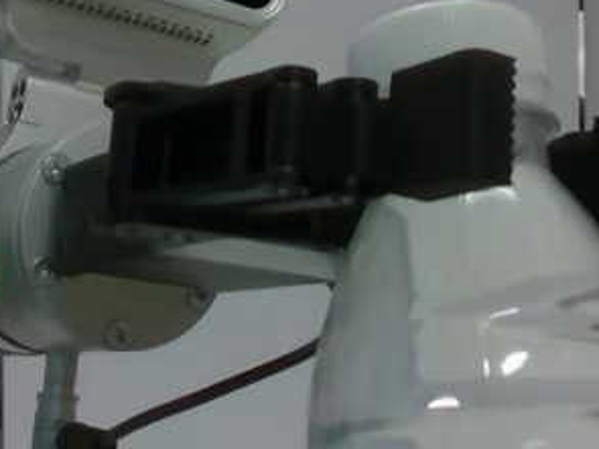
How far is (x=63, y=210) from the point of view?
263 millimetres

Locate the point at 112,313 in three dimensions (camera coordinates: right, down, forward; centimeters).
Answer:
(-4.1, 2.0, 27.2)

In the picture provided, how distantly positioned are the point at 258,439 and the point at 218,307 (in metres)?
0.091

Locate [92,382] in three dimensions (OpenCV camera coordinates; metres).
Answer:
(-0.131, 0.100, 0.784)

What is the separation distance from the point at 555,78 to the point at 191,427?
0.342 m

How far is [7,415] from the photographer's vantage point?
2.524 ft

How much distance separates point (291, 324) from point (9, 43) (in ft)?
1.678

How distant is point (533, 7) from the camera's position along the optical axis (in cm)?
84.6

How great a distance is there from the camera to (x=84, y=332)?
0.269 meters

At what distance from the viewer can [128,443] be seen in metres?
0.794

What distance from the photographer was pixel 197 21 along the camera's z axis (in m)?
0.340

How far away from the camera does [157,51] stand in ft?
1.132

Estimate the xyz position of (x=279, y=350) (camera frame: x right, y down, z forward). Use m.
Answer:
(-0.014, 0.083, 0.819)

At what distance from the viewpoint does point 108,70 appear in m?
0.341

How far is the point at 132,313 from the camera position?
0.275 metres
